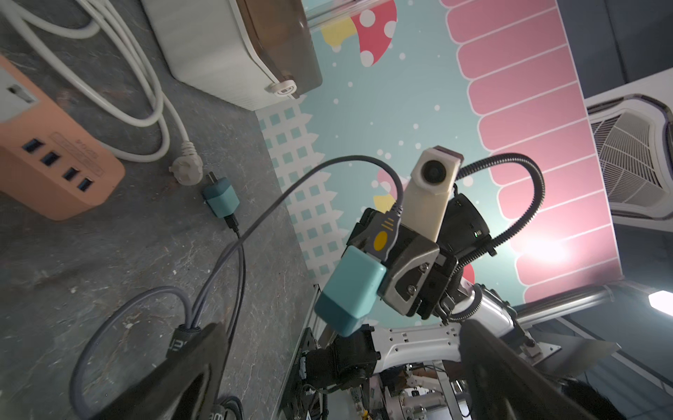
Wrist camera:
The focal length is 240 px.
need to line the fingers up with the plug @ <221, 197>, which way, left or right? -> Left
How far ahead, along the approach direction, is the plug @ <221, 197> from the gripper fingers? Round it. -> 0.24 m
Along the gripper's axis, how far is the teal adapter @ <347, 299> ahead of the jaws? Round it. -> 0.04 m
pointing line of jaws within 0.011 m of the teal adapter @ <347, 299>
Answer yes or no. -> No
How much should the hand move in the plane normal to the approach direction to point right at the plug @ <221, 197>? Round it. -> 0.17 m to the left, then 0.06 m down
